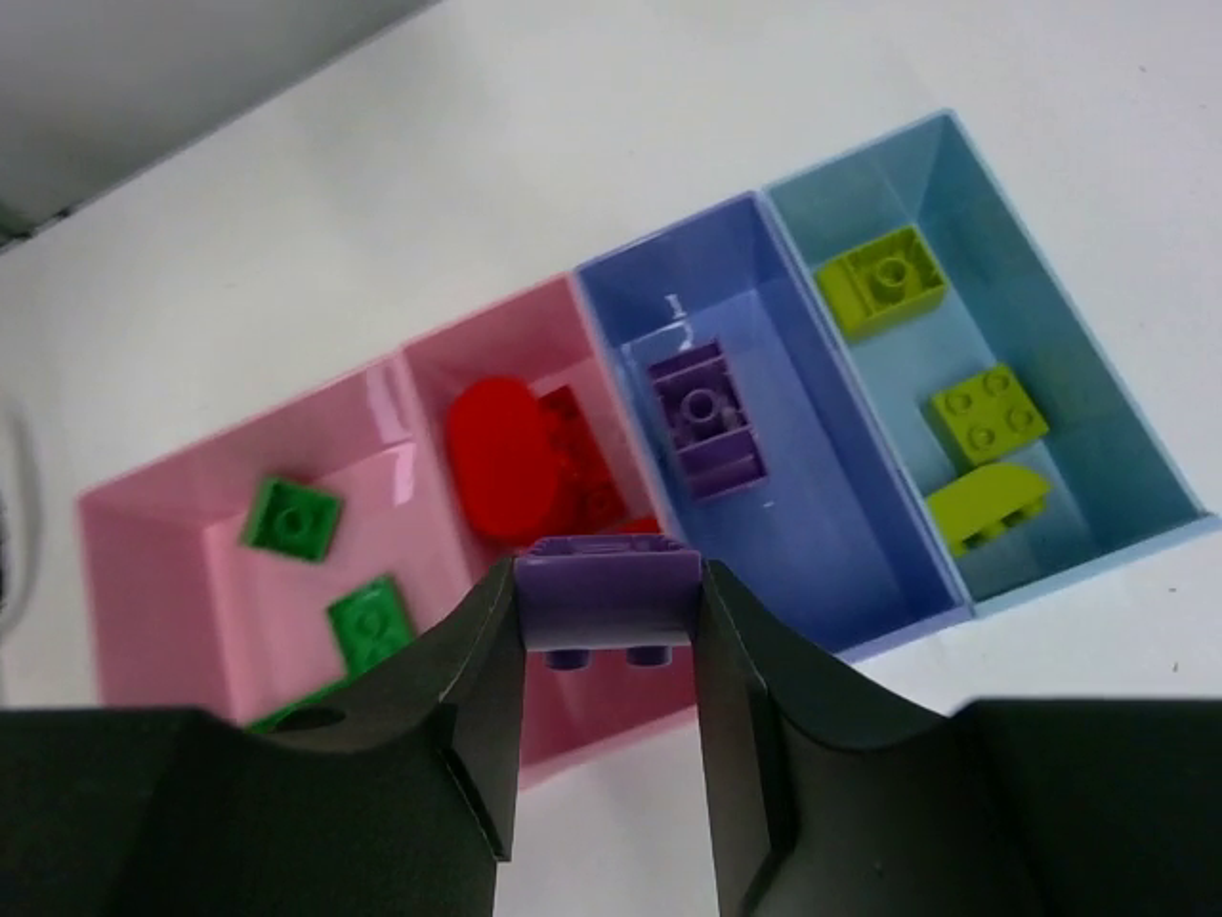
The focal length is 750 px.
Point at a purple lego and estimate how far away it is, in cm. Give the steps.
Position in the image: (715, 444)
Edge pixels: (671, 432), (742, 409)
Size in pixels = sqrt((742 - 671)**2 + (432 - 409)**2) = 75 px
Real size ~ 2.9 cm
Distance from the camera = focal length * real size / size in pixels = 750 * 2.9 / 75 = 29.0 cm
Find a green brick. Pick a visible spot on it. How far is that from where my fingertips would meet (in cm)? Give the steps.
Where the fingertips would meet: pixel (610, 577), depth ~ 14.9 cm
Green brick: pixel (881, 285), depth ~ 30.5 cm
Forward = object depth - fingertip depth = 30.5 - 14.9 = 15.6 cm
Right of the fingertips ~ 10.7 cm
Down from the fingertips ~ -9.6 cm
Total distance = sqrt(forward**2 + right**2 + down**2) = sqrt(15.6**2 + 10.7**2 + (-9.6)**2) = 21.2 cm
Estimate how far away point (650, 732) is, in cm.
23.0
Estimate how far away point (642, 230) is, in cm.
36.4
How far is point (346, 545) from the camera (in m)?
0.345
